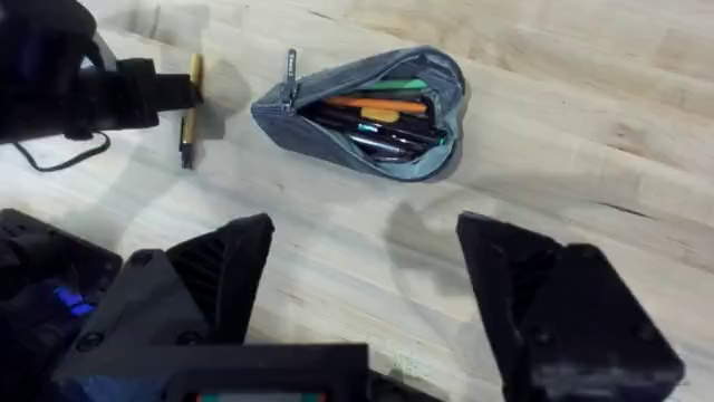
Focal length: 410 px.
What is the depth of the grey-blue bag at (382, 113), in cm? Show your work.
Real size ≈ 21.8 cm
Opposite edges: (252, 113), (459, 113)
Size in the image = 459 - 252 = 207 px
Distance from the camera = focal length * real size / size in the image = 410 * 21.8 / 207 = 43.2 cm
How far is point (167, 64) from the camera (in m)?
0.53
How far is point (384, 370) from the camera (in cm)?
48.8
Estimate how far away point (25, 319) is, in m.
0.57
